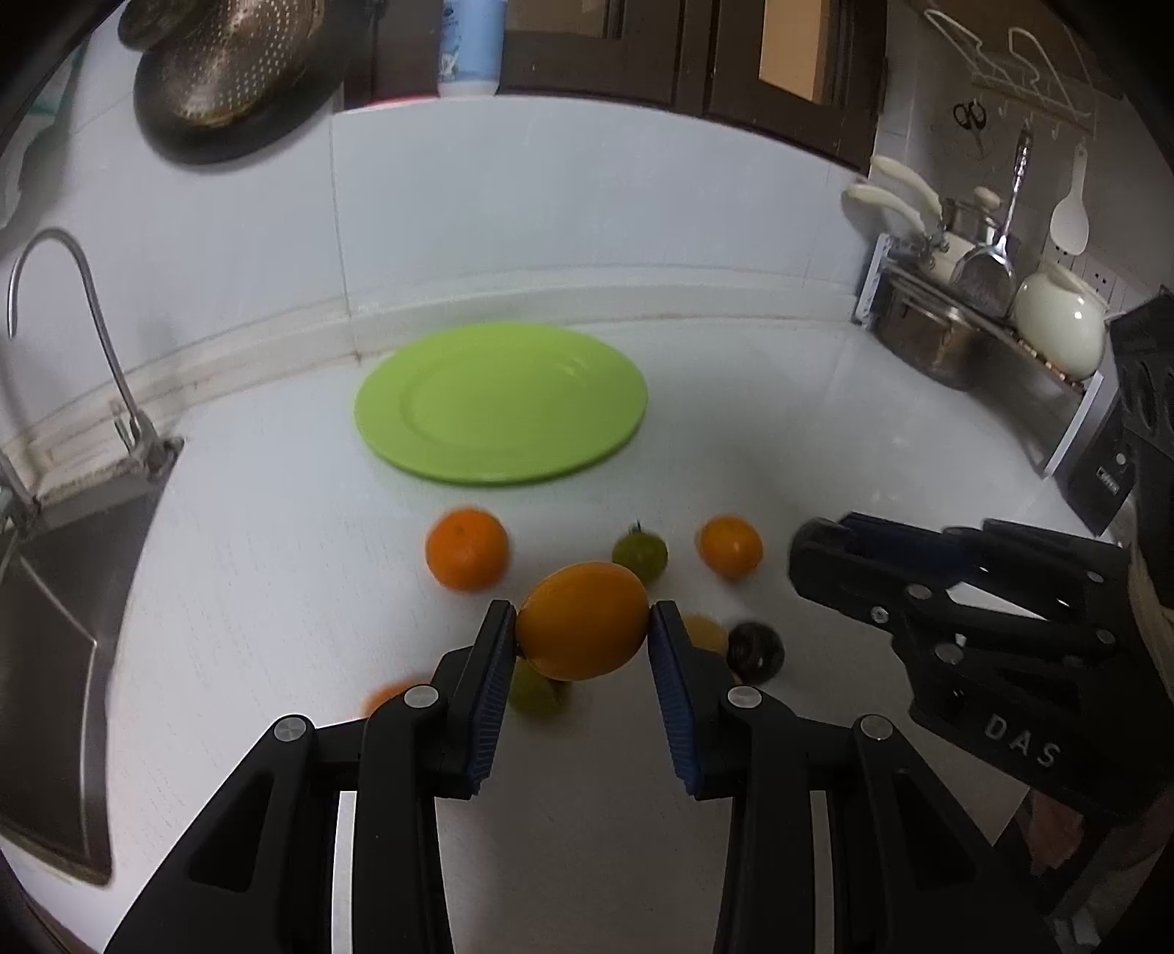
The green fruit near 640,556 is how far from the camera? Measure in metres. 0.213 m
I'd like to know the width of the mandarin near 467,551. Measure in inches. 1.6 in
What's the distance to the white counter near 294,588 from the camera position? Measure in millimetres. 206 mm
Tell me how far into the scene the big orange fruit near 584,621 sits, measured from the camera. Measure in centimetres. 10.6 cm
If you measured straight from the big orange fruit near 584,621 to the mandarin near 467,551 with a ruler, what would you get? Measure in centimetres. 10.5 cm
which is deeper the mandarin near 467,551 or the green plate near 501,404 The green plate
